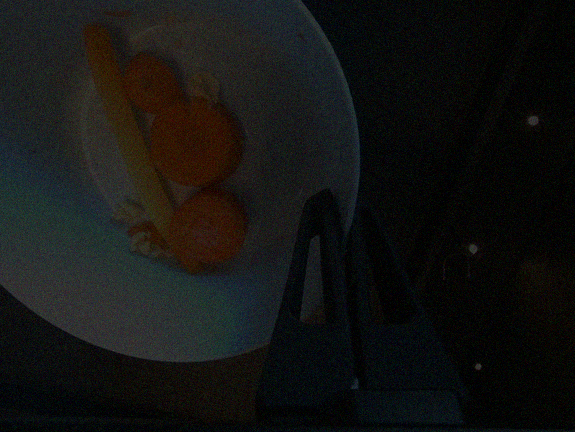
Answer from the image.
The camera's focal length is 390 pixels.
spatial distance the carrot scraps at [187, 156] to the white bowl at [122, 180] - 3.2 cm.
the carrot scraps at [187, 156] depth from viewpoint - 14.6 cm.
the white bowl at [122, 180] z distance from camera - 15.8 cm.
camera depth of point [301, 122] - 14.3 cm.
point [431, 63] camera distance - 14.0 cm.
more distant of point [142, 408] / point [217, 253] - Point [142, 408].
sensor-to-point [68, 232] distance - 14.3 cm.
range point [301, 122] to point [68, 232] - 9.3 cm.
